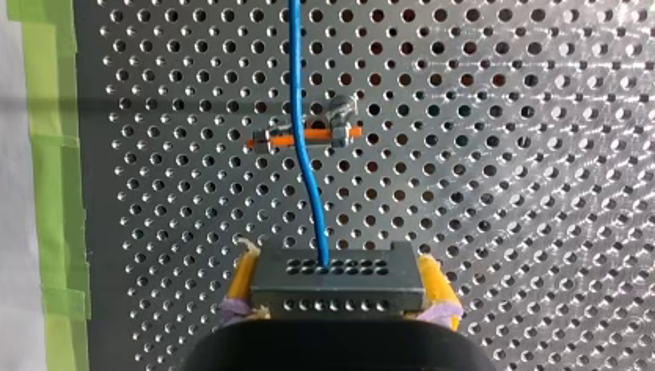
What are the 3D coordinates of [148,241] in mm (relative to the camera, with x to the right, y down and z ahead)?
(-137, 43, 364)

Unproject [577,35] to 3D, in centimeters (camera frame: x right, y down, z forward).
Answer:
(15.3, -9.2, 29.2)

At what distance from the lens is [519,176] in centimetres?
31.5

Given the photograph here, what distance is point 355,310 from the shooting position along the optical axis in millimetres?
108

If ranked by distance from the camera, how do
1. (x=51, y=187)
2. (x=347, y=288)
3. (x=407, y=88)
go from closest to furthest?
(x=347, y=288) → (x=407, y=88) → (x=51, y=187)

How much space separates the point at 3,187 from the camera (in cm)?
37.5

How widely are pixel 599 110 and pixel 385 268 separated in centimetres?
25.3

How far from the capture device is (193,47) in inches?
12.84

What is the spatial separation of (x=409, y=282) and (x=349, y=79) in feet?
0.77

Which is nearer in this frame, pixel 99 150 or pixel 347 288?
pixel 347 288

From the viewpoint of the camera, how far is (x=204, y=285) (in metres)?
0.36

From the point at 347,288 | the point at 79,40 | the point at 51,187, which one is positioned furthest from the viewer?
the point at 51,187

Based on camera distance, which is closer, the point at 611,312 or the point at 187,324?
the point at 611,312

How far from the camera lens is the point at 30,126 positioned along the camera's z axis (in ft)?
1.17

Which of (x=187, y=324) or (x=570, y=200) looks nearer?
(x=570, y=200)

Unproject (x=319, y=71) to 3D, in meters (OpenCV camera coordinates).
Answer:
(-0.005, -0.076, 0.318)

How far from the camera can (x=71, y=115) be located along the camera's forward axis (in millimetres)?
351

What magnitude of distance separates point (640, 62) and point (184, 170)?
12.10 inches

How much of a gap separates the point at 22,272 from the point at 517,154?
15.47 inches

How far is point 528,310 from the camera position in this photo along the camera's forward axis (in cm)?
33.3

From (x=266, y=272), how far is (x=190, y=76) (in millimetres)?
251

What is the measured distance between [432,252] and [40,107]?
1.001 feet

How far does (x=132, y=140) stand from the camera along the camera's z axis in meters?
0.35
